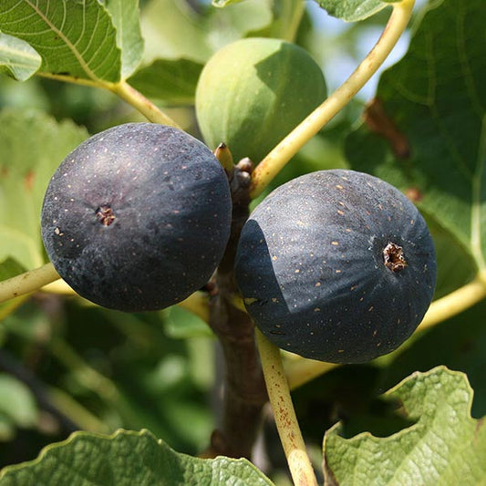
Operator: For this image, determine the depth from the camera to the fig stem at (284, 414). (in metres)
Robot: Around 0.289m.
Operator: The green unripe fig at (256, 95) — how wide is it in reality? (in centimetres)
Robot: Somewhere near 3.7cm.
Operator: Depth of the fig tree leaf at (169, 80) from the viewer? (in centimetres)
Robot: Close to 37.5cm.
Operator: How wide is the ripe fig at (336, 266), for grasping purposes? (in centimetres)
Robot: Approximately 4.9cm.
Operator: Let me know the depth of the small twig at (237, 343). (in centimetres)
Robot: I'd say 31.8cm.
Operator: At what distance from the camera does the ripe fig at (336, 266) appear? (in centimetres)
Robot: I'd say 27.6cm.
